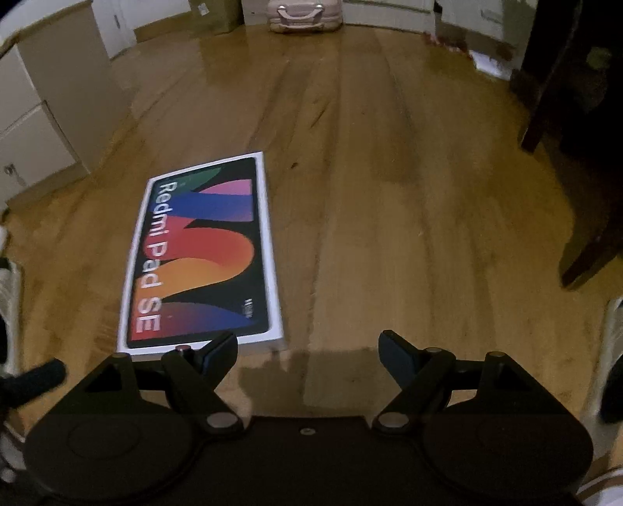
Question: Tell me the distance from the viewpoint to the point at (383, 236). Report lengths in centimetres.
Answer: about 31.2 cm

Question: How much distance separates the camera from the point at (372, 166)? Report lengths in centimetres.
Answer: about 37.0 cm

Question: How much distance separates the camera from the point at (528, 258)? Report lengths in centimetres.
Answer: about 29.5 cm

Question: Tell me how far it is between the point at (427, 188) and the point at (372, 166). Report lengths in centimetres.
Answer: about 8.1 cm

